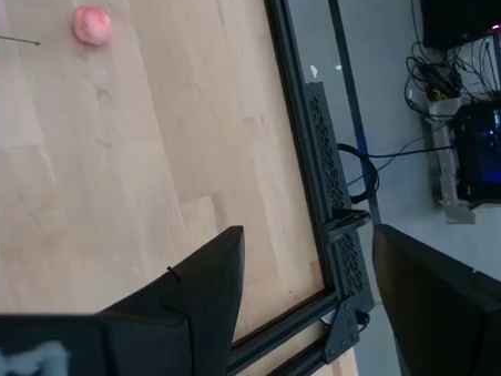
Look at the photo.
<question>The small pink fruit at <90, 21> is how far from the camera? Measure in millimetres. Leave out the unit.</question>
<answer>284</answer>
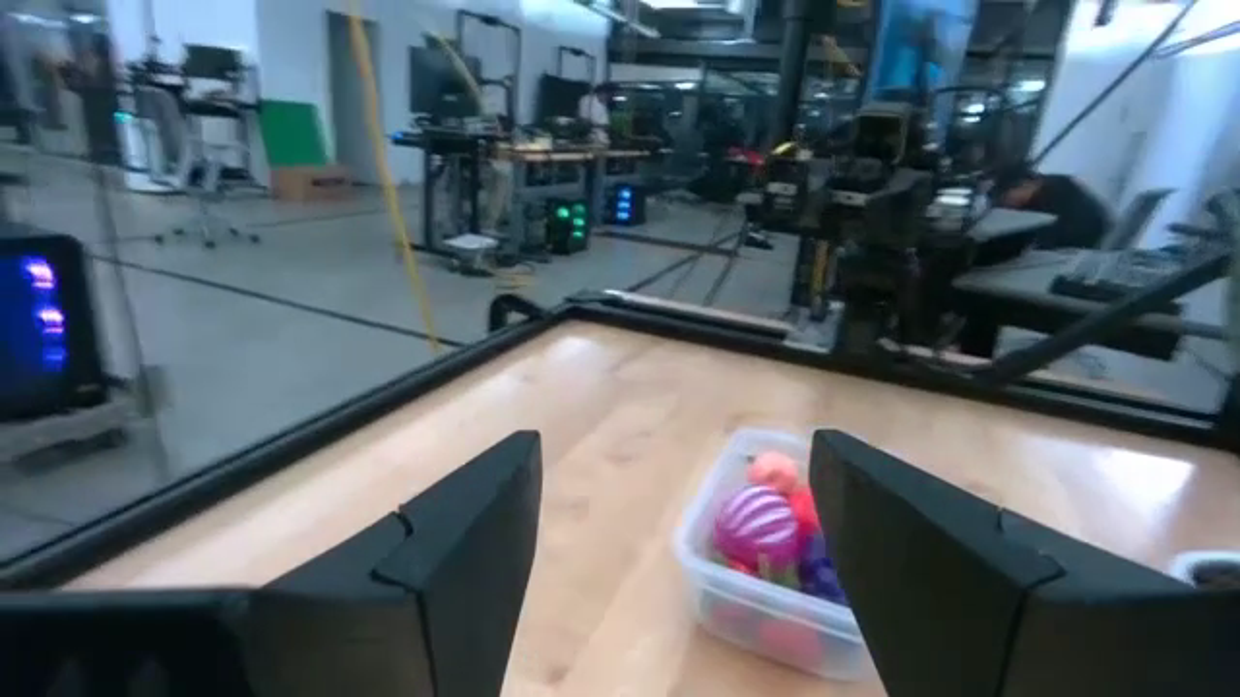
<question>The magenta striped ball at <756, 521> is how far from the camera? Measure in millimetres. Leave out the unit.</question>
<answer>349</answer>
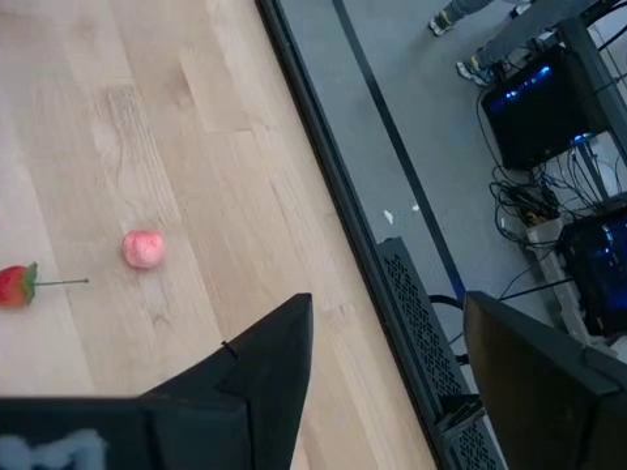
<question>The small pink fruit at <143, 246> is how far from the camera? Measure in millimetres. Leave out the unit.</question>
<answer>308</answer>
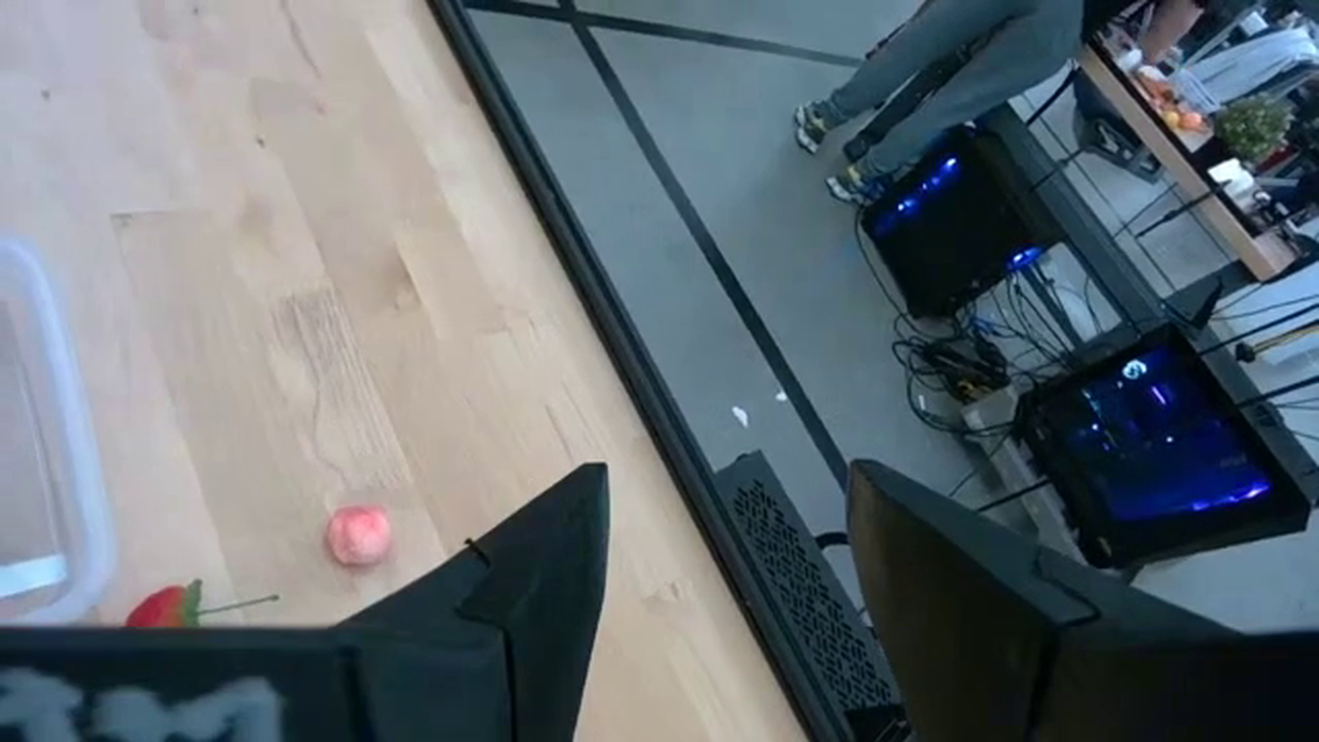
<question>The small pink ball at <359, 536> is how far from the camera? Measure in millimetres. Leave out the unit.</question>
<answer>320</answer>
